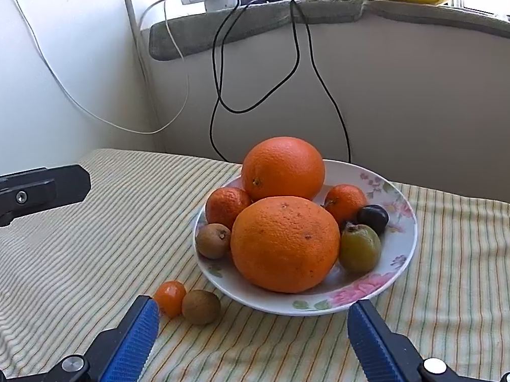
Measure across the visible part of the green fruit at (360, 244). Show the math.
Physical size ≈ 3.5 cm
Endpoints: (358, 275), (363, 224)
Size in the image = √((363 - 358)² + (275 - 224)²) = 51 px
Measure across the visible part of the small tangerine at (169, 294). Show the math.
Physical size ≈ 2.6 cm
Endpoints: (165, 314), (173, 280)
Size in the image = √((173 - 165)² + (314 - 280)²) = 35 px
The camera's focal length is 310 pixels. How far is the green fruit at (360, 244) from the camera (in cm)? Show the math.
Distance = focal length × physical size / size in the image = 310 × 3.5 / 51 = 21.3 cm
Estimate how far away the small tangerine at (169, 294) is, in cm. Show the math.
Distance = focal length × physical size / size in the image = 310 × 2.6 / 35 = 23.0 cm
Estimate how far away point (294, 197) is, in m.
0.215
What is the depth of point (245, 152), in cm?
59.8
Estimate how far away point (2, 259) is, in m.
0.306
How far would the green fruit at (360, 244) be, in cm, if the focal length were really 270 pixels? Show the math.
Distance = focal length × physical size / size in the image = 270 × 3.5 / 51 = 18.5 cm
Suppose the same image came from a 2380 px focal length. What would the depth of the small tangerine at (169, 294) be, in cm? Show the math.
Distance = focal length × physical size / size in the image = 2380 × 2.6 / 35 = 176.8 cm
